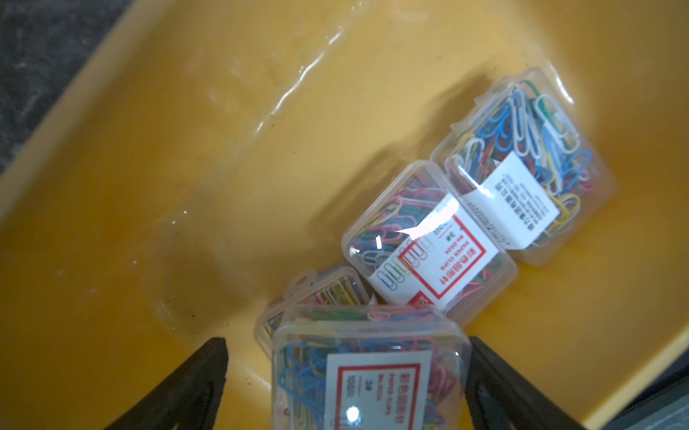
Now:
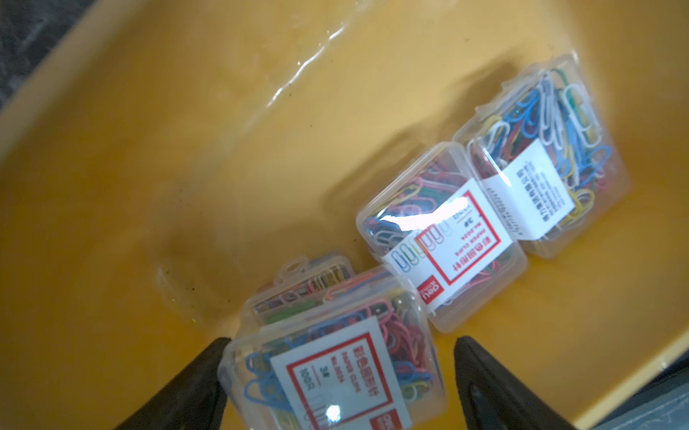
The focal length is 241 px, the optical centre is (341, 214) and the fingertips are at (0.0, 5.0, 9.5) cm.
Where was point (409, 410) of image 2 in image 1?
out of view
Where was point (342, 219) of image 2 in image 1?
[329, 241]
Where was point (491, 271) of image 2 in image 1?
[482, 281]
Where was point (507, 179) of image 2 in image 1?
[487, 192]
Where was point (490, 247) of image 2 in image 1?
[476, 258]
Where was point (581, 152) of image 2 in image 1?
[561, 158]
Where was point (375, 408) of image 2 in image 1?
out of view
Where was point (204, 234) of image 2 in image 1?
[200, 265]
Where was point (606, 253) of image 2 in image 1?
[596, 257]
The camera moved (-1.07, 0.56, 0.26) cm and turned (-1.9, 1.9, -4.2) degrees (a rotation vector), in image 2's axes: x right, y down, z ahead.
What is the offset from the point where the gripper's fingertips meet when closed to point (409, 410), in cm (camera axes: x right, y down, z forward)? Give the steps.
In image 1: out of view, so can't triangulate
Depth ~ 8.0 cm
Right of the camera ~ 2.3 cm
Down from the camera ~ 6.1 cm
Offset = (right, down, depth) - fingertips = (2.3, 6.1, 8.0) - (0.0, 5.0, 9.5) = (2.3, 1.1, -1.5) cm
Would closing now pinch that exact spot? maybe
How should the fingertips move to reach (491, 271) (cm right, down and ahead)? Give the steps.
In image 1: (482, 281)
Lens distortion: small
Without the rotation = (482, 281) rotated by (1.9, -1.9, 4.2) degrees = (465, 281)
Disparity in x = 465 - 491 = -26 px
Pixels from centre = 465 - 341 = 124 px
Depth = (focal length * move right - pixels from centre * move ahead) / disparity = (241 * (-1.07) - 124 * 0.26) / (-26) = (-257.87 - 32.24) / (-26) = -290.11 / (-26) = 11.2 cm
Right of the camera ~ 7.0 cm
Down from the camera ~ 2.5 cm
Offset = (right, down, depth) - fingertips = (7.0, 2.5, 11.2) - (0.0, 5.0, 9.5) = (7.0, -2.5, 1.7) cm
Would closing now pinch that exact spot? no
